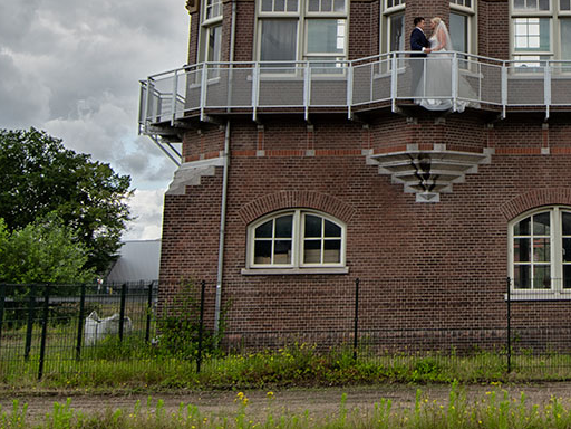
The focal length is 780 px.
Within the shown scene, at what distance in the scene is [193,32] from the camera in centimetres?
1993

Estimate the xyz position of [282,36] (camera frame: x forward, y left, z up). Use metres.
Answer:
(18.61, 0.04, 4.21)

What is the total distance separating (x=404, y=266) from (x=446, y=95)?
12.6 ft

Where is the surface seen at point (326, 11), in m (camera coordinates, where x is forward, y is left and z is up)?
(18.39, -0.97, 4.78)

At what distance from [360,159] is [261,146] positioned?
90.4 inches

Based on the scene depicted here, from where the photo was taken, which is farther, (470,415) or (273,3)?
(273,3)

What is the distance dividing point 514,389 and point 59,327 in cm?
945

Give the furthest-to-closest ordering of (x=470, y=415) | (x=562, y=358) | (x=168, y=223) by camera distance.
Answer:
(x=168, y=223) → (x=562, y=358) → (x=470, y=415)

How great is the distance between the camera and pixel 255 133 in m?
18.1

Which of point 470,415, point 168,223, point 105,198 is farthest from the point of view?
point 105,198

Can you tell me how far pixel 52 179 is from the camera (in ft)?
211

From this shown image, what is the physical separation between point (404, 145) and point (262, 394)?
20.0ft

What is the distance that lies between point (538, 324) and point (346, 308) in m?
4.24

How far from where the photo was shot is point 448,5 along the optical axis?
17.0 meters

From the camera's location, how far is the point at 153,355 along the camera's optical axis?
1683cm

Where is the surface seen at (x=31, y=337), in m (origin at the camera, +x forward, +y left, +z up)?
(17.59, 5.21, -2.56)

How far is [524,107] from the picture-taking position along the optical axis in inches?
650

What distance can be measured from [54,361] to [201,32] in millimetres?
8342

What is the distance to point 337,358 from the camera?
15040mm

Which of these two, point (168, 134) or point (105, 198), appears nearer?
point (168, 134)

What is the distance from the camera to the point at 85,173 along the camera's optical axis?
65903 millimetres

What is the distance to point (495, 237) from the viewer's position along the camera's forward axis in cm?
1686

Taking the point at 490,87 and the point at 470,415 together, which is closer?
the point at 470,415
